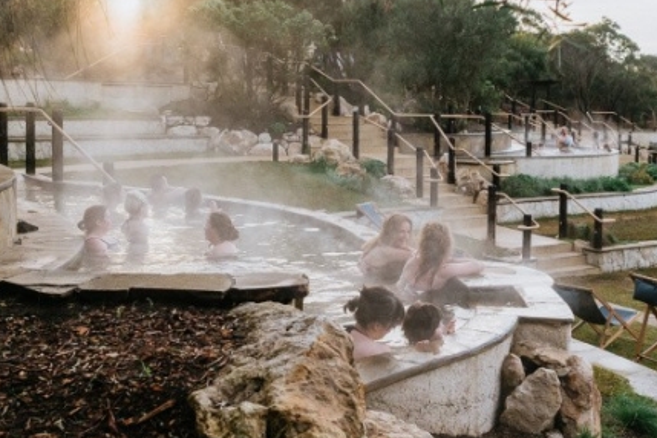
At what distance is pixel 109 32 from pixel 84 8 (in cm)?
53

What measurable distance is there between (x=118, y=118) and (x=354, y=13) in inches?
380

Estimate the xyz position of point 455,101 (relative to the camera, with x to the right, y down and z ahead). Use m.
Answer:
(4.53, -4.17, 24.29)

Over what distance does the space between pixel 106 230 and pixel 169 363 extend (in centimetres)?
530

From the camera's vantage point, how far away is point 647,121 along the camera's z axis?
42.9 m

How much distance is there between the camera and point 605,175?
19.9 meters

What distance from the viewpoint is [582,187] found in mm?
16616

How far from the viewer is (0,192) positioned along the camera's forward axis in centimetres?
768

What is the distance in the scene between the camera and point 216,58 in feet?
77.0

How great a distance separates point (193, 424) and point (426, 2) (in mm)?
23262

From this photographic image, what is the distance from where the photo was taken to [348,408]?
2.48m

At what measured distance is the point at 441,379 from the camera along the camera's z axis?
154 inches

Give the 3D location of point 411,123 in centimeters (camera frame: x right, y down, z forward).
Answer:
(283, -326, 2346)

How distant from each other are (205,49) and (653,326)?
1835 centimetres

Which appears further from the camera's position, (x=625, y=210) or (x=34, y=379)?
(x=625, y=210)

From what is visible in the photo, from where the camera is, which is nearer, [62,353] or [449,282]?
[62,353]

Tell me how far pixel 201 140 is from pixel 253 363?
18630 millimetres

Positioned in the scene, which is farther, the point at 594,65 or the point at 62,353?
the point at 594,65

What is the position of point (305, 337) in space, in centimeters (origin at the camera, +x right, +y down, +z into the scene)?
(-8, 46, 276)

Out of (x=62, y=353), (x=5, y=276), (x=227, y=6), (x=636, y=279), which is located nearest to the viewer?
(x=62, y=353)

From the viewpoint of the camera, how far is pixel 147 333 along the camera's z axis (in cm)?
307

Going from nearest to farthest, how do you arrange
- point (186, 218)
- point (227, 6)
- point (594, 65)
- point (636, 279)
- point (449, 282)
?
point (449, 282)
point (636, 279)
point (186, 218)
point (227, 6)
point (594, 65)

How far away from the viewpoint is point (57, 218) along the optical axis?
10.00 metres
